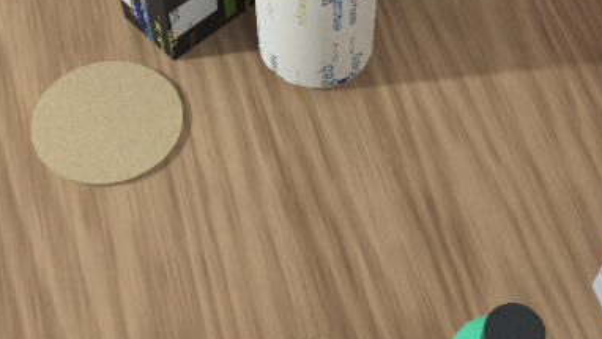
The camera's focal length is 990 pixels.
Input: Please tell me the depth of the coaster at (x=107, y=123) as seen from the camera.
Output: about 69.6 cm
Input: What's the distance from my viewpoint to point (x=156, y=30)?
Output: about 71.5 cm
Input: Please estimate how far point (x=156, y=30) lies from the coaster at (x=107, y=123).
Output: about 7.5 cm
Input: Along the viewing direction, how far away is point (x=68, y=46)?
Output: about 73.5 cm
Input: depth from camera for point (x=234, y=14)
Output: about 74.3 cm
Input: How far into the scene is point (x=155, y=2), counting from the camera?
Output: about 68.2 cm
